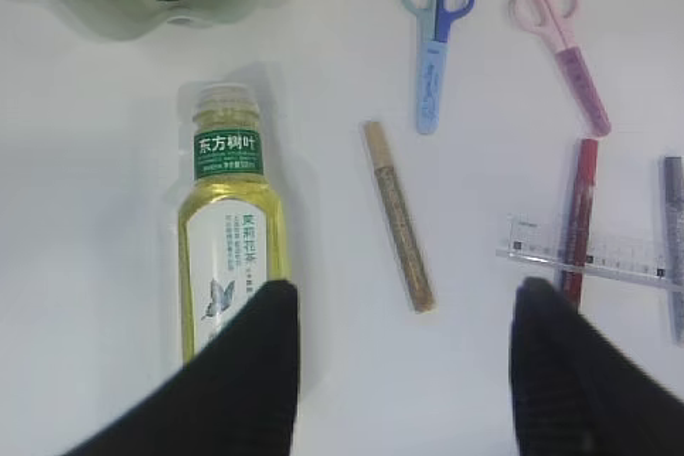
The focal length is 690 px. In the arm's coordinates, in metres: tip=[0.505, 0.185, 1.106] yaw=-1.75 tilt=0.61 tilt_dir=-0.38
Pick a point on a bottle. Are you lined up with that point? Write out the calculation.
Bottle: at (231, 215)
Where the gripper would land if lowered vertically: (327, 312)
Gap right in the picture ≈ -0.058 m
Gap up in the picture ≈ 0.052 m
Picture right, in the arm's axes = (cos(yaw), sin(yaw)) = (cos(-1.75), sin(-1.75)) = (-0.178, -0.984)
Picture up, in the arm's axes = (-sin(yaw), cos(yaw)) = (0.984, -0.178)
Move = gap right * picture right + gap up * picture up = -0.058 * (-0.178, -0.984) + 0.052 * (0.984, -0.178) = (0.061, 0.048) m
Target = tip + move = (0.505, 0.185) + (0.061, 0.048) = (0.566, 0.233) m
Distance to move = sqrt(0.061^2 + 0.048^2) = 0.078 m
Lined up (within 0.02 m)? 0.078 >= 0.02, so no
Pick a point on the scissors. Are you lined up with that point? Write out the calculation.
Scissors: at (436, 21)
Where the gripper would land if lowered vertically: (327, 312)
Gap right in the picture ≈ 0.072 m
Gap up in the picture ≈ 0.202 m
Picture right, in the arm's axes = (cos(yaw), sin(yaw)) = (cos(-1.75), sin(-1.75)) = (-0.178, -0.984)
Picture up, in the arm's axes = (-sin(yaw), cos(yaw)) = (0.984, -0.178)
Move = gap right * picture right + gap up * picture up = 0.072 * (-0.178, -0.984) + 0.202 * (0.984, -0.178) = (0.186, -0.107) m
Target = tip + move = (0.505, 0.185) + (0.186, -0.107) = (0.691, 0.078) m
Distance to move = sqrt(0.186^2 + (-0.107)^2) = 0.215 m
Lined up (within 0.02 m)? 0.215 >= 0.02, so no
